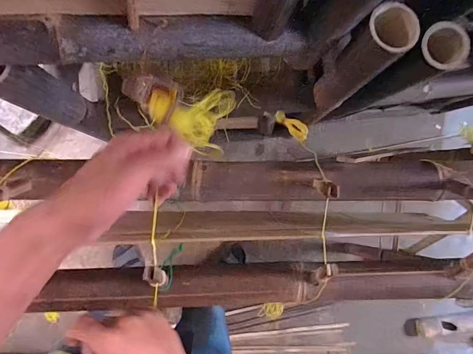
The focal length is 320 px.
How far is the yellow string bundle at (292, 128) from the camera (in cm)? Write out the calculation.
Opposite edges: (277, 111), (307, 138)
True size ≈ 6.8 cm
Size in the image = √((307 - 277)² + (138 - 111)²) = 40 px
Depth = focal length × true size / size in the image = 320 × 6.8 / 40 = 54.4 cm
